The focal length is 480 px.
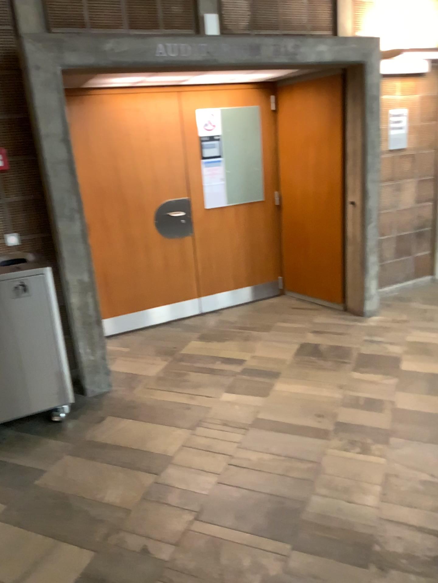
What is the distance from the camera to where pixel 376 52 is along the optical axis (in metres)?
3.79

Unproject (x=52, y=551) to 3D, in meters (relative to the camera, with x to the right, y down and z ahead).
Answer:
(-0.70, 1.12, 2.02)

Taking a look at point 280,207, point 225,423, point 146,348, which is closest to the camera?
point 225,423

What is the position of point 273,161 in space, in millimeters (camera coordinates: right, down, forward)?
(548, -1214, 4727)

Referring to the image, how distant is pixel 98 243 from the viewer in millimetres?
4152

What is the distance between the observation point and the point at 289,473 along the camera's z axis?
2.36m

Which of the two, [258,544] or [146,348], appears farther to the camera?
[146,348]

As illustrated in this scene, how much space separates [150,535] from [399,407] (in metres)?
1.60

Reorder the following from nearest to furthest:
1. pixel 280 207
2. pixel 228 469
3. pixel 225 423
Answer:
pixel 228 469
pixel 225 423
pixel 280 207

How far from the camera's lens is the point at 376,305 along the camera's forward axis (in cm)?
444

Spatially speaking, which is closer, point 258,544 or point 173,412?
point 258,544

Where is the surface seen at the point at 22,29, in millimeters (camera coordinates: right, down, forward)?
(-1150, -1508, 2836)

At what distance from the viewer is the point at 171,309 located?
15.1 ft

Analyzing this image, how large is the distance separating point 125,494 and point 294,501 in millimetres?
801

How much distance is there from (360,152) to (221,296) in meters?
1.87

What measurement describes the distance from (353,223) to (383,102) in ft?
3.89

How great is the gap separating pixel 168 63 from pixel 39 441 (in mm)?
2461

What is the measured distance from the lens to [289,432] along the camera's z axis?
2697 mm

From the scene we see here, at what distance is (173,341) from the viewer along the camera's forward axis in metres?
4.12

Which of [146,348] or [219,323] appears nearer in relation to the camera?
[146,348]

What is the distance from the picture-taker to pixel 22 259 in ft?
10.6

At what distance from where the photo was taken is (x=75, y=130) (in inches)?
149

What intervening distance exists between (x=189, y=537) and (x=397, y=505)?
91cm
